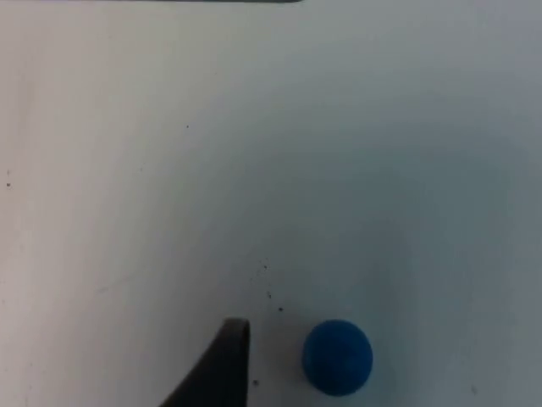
depth reading for the spot at pixel 290,123 (millimeters): 392
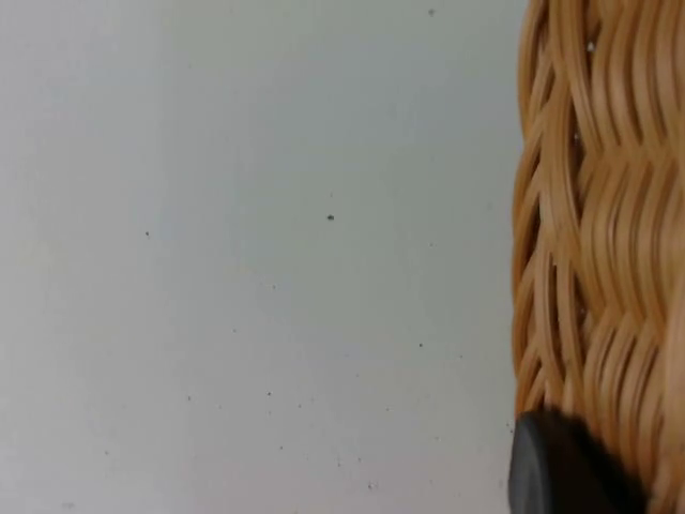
depth reading for the spot at pixel 462,494 (millimeters): 201
